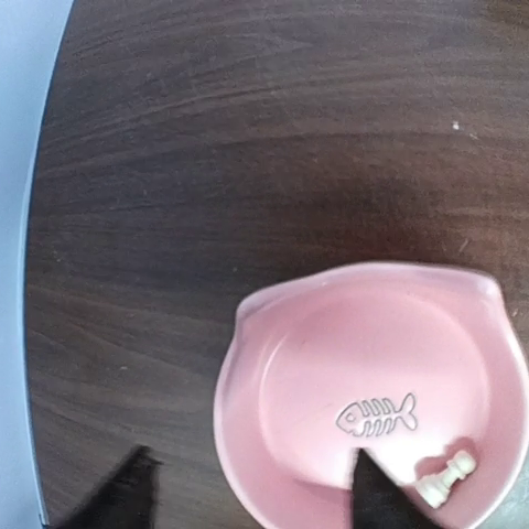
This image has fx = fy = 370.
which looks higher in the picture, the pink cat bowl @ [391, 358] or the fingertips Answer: the pink cat bowl @ [391, 358]
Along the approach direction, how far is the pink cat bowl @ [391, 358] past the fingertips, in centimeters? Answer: 5.9cm
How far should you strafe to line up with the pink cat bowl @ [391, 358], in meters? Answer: right by 0.060m
